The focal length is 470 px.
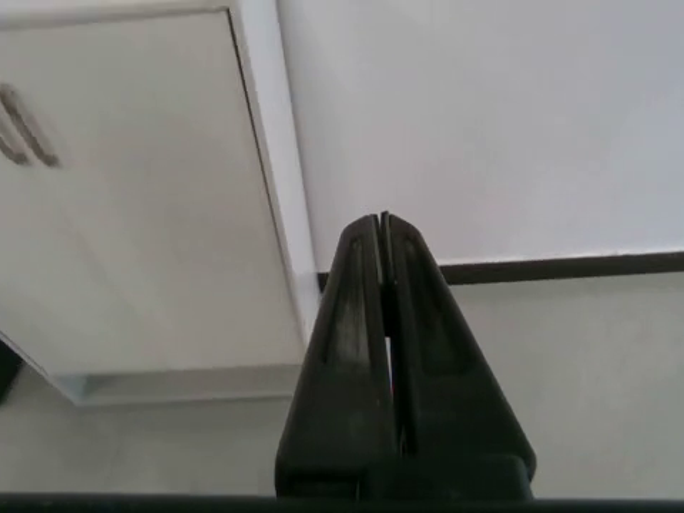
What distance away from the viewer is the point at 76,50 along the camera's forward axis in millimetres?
515

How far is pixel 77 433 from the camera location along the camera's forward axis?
998 mm

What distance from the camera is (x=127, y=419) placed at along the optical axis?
3.330 ft

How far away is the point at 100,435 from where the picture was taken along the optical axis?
99.7 centimetres

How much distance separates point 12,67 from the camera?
526 mm

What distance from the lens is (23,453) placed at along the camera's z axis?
0.97 metres

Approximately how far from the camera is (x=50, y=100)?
0.56m

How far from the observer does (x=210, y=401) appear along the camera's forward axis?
3.375ft
